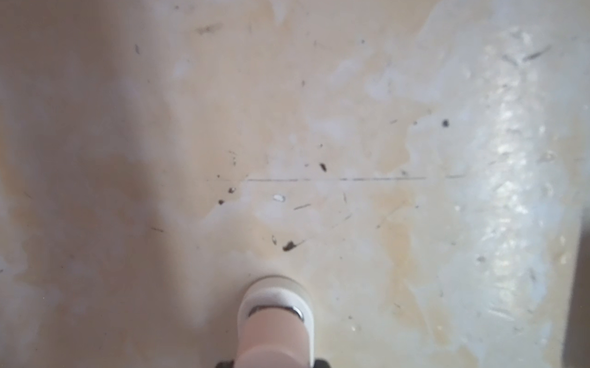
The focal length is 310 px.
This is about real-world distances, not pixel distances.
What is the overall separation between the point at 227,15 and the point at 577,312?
146 millimetres

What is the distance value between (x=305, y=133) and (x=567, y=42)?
0.247 ft

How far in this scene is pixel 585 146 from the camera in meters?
0.100

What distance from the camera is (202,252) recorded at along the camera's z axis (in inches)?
4.47

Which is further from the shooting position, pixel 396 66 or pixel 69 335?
pixel 69 335

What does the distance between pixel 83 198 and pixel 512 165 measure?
0.146 metres

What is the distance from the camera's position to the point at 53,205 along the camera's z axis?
4.45 inches

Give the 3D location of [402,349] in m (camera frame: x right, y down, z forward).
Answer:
(0.040, 0.058, 0.117)

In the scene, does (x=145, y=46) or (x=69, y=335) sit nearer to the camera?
(x=145, y=46)

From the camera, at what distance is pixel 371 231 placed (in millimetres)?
109

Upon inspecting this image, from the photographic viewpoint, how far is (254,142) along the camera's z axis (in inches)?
4.11

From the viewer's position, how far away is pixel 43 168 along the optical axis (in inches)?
4.34

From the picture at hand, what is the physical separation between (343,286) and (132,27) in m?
0.108

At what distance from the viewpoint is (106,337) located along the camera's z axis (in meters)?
0.124

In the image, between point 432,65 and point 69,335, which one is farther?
point 69,335

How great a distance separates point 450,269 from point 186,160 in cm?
9.7

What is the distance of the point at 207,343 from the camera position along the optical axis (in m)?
0.122

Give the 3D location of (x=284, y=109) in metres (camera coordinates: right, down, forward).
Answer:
(-0.004, -0.022, 0.102)

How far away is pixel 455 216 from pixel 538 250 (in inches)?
1.13

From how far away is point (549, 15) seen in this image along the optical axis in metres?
0.094

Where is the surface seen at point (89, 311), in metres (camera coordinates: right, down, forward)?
(-0.086, 0.050, 0.122)
